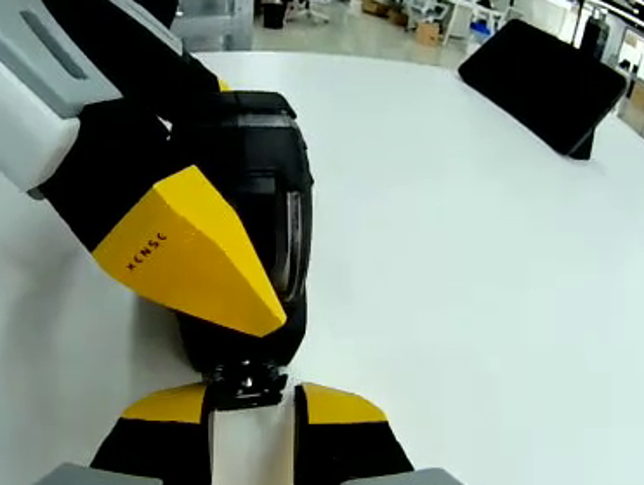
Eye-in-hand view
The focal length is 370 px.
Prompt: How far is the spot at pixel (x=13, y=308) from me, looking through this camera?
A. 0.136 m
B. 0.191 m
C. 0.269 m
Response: A.

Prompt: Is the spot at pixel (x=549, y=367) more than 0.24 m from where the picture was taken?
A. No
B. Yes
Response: A.

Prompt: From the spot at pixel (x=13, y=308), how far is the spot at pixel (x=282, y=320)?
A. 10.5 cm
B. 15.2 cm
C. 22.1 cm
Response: B.

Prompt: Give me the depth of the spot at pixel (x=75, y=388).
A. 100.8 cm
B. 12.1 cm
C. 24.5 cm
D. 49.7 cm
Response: B.

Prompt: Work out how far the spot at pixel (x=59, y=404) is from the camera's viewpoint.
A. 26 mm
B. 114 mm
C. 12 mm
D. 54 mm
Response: B.

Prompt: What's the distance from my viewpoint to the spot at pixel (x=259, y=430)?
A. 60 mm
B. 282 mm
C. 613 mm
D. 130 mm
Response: D.

